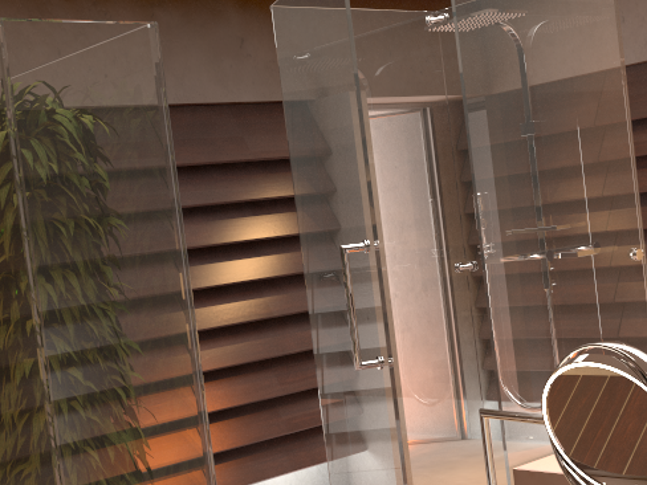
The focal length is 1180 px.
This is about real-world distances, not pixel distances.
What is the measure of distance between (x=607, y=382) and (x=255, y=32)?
4.76 m

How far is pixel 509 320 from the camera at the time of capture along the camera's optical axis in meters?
3.86

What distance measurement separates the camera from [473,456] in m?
5.01

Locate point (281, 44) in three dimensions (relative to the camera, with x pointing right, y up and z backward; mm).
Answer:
(-155, 731, -4367)

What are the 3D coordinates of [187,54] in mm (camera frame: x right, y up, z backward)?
(-634, 873, -5504)

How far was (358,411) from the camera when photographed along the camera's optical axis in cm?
400

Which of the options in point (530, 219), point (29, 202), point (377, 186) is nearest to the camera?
point (29, 202)

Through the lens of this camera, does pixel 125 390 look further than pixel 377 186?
No

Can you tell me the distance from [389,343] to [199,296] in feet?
6.51

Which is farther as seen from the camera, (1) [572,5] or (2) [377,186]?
(2) [377,186]

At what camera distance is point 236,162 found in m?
5.68

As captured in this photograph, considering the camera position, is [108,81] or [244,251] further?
[244,251]

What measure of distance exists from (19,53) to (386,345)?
1.75 metres

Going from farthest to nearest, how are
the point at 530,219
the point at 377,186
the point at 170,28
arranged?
1. the point at 170,28
2. the point at 377,186
3. the point at 530,219

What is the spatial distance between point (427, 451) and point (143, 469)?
2666 millimetres

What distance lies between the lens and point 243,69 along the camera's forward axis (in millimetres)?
5715

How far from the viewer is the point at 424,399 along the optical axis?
4.83 meters

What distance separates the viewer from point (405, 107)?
4.88m

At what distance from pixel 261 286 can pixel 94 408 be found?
3456 millimetres

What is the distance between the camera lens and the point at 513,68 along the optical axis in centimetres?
396

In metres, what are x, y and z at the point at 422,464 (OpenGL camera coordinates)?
(0.40, -0.91, -4.80)

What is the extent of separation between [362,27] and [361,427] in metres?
1.68

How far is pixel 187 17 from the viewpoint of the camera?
18.1 ft
